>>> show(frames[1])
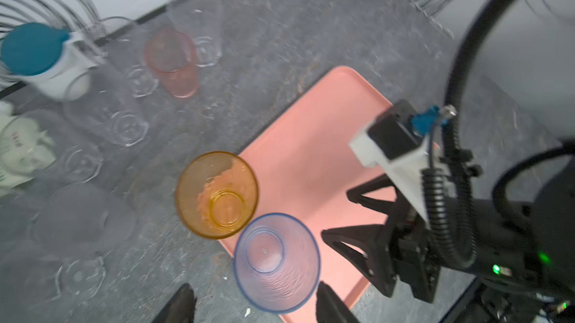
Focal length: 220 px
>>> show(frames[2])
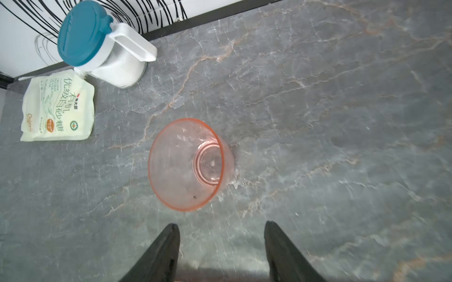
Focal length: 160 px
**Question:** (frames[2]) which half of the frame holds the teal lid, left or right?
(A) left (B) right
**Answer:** (A)

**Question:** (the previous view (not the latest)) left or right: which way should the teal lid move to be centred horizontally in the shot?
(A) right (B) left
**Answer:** (A)

